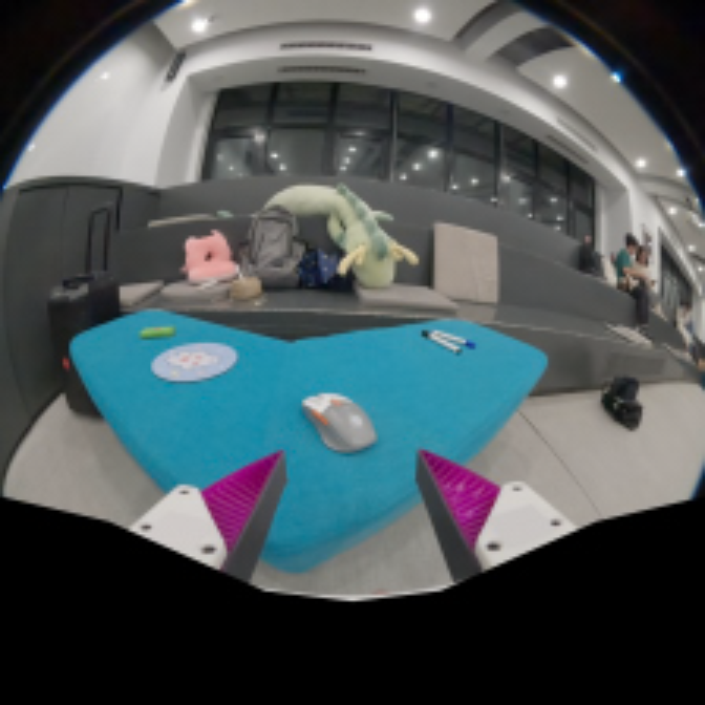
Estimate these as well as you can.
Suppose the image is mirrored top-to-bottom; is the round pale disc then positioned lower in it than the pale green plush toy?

no

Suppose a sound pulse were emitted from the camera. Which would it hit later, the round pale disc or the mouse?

the round pale disc

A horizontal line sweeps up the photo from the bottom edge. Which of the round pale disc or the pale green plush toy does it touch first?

the round pale disc

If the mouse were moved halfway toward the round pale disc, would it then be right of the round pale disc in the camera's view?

yes

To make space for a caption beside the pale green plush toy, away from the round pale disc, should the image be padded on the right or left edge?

right

